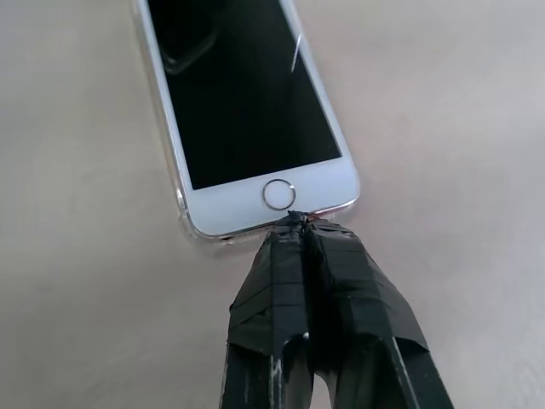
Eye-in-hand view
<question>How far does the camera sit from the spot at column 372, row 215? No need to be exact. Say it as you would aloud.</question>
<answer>one hundred twenty-nine millimetres</answer>
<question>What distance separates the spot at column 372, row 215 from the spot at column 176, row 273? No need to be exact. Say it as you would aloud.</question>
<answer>seventy-five millimetres</answer>
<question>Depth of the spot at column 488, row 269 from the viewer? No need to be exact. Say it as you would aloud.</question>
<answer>one hundred twenty-eight millimetres</answer>
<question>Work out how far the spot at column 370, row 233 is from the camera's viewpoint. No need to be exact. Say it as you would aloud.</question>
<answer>one hundred twenty-seven millimetres</answer>
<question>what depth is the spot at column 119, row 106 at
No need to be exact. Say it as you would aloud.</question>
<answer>one hundred twenty-six millimetres</answer>
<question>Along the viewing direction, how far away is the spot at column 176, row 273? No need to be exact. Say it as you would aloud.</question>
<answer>one hundred eleven millimetres</answer>
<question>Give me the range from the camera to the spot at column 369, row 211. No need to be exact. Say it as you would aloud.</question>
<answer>one hundred twenty-nine millimetres</answer>
